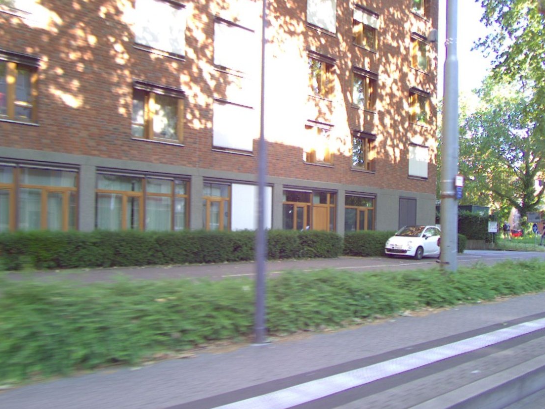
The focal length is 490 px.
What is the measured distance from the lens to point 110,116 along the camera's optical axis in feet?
53.6

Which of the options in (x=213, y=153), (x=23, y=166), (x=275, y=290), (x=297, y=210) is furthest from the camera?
(x=297, y=210)

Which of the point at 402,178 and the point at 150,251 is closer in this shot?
the point at 150,251

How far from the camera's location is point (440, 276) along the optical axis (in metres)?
8.22

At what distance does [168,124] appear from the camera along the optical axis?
60.3ft

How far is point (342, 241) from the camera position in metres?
20.9

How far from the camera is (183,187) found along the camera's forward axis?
18.6 m

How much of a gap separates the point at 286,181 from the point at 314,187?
6.06ft

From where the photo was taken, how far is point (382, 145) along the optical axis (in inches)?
1022

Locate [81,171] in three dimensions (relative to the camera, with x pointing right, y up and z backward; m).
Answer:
(-6.09, 1.01, -15.63)

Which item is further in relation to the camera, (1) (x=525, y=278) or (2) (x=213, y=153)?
(2) (x=213, y=153)

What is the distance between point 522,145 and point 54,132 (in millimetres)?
59202

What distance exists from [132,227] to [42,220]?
2778 mm

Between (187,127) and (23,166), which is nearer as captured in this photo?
(23,166)

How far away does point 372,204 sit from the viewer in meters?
25.7

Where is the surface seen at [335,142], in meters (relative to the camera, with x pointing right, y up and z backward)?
(3.01, 2.82, -23.58)

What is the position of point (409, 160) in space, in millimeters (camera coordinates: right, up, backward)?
(7624, 2311, -27546)

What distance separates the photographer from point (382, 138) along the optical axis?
85.4ft

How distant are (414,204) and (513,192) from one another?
134ft

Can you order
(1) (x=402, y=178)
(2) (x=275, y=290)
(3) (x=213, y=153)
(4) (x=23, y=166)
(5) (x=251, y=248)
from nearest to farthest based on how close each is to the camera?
(2) (x=275, y=290) < (4) (x=23, y=166) < (5) (x=251, y=248) < (3) (x=213, y=153) < (1) (x=402, y=178)

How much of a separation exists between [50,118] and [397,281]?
11949 mm

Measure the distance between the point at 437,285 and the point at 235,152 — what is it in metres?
13.1

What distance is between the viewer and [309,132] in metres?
22.8
